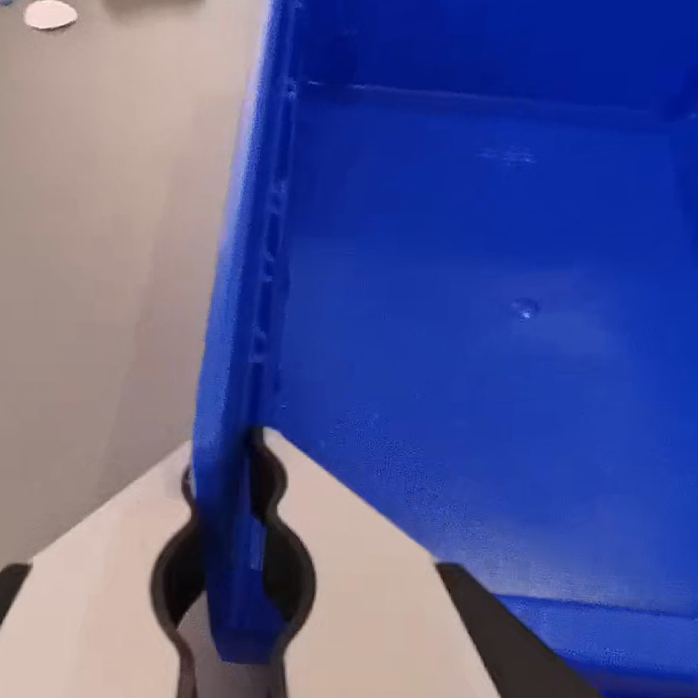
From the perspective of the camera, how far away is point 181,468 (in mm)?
113

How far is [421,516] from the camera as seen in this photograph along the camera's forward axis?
0.21 meters

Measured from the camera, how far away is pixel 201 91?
1.108 ft

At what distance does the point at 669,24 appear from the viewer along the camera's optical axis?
33.9cm

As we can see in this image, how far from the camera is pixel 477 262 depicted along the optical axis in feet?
0.94

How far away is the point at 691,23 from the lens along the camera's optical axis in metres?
0.34

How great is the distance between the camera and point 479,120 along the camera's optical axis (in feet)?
1.14

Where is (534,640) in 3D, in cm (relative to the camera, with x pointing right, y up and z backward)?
(2.3, -3.8, -8.2)

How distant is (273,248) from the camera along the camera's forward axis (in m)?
0.19

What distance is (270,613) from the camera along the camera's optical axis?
0.13m
